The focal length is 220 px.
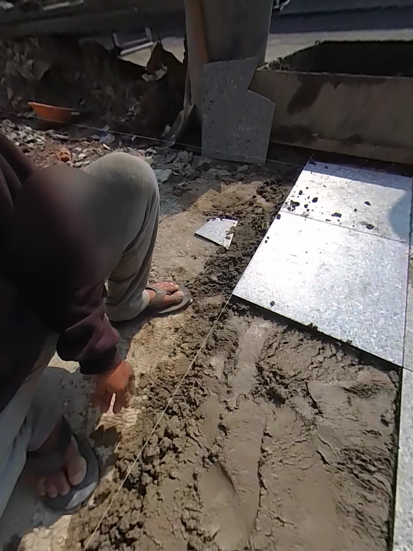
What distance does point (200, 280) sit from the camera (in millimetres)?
700

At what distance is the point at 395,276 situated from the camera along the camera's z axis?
1.930ft

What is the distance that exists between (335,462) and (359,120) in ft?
3.67

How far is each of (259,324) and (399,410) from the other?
30.7cm

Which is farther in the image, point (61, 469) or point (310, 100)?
point (310, 100)

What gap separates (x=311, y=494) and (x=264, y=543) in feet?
0.33

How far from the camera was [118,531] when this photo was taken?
361 millimetres

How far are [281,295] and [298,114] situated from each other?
0.91m

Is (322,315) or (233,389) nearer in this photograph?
(233,389)

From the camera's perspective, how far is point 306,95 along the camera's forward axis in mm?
902

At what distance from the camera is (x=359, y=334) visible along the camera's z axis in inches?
19.80

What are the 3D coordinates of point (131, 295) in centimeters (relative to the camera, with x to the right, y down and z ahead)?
(-18.9, 5.1, 54.7)

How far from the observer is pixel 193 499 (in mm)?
374

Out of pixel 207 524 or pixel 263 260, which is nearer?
pixel 207 524

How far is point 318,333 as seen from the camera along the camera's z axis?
51.8 centimetres

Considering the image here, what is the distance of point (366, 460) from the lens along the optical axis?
0.38 meters

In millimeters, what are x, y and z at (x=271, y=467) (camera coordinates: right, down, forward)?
(115, 339, 382)

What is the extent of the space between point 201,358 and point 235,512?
25.8 centimetres

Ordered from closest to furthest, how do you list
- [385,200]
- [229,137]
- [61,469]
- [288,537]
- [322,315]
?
[288,537] → [61,469] → [322,315] → [385,200] → [229,137]

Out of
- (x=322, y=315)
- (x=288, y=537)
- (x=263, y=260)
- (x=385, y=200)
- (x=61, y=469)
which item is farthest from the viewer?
(x=385, y=200)

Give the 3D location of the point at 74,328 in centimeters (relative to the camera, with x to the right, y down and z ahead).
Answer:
(-19.7, 8.0, 32.3)

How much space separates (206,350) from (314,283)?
0.34 metres

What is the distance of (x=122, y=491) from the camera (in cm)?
40.2
